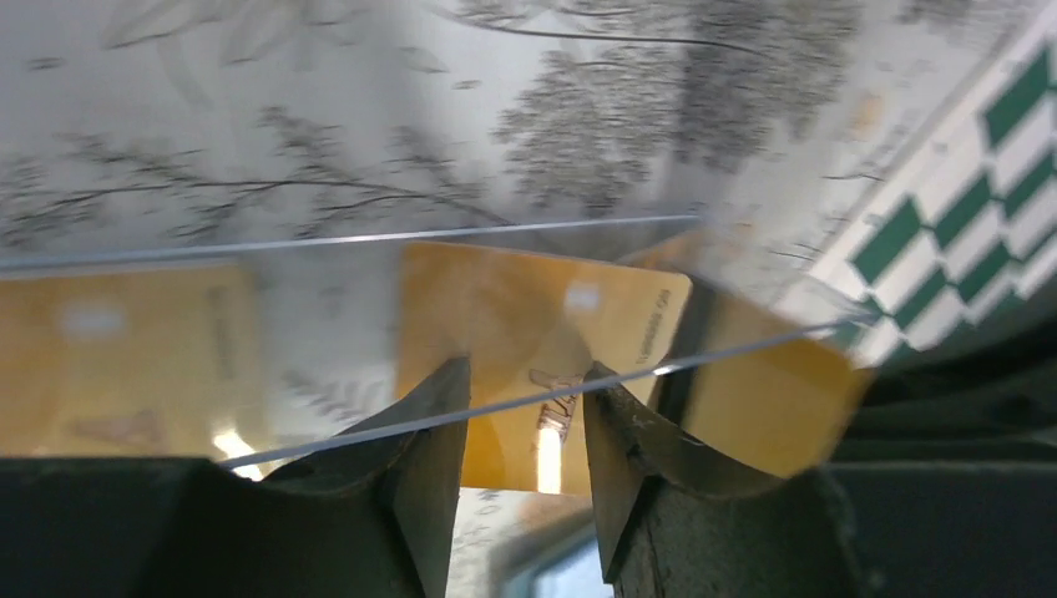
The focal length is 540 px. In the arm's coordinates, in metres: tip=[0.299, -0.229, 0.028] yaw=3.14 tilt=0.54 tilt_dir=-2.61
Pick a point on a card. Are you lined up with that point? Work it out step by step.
Card: at (534, 312)
Where the gripper would land: (519, 367)
Error right in the image ≈ 0.007 m
Error up in the image ≈ 0.014 m
Image right, in the arm's axes = (cos(yaw), sin(yaw)) = (cos(3.14), sin(3.14)) = (-1.000, 0.002)
Image up, in the arm's axes = (-sin(yaw), cos(yaw)) = (-0.002, -1.000)
Move = error right · image right + error up · image up = 0.007 · (-1.000, 0.002) + 0.014 · (-0.002, -1.000) = (-0.007, -0.014) m
Goal = tip + move = (0.299, -0.229) + (-0.007, -0.014) = (0.292, -0.243) m
Distance to move = √((-0.007)² + (-0.014)²) = 0.016 m
Lined up (within 0.02 m)? 0.016 < 0.02, so yes
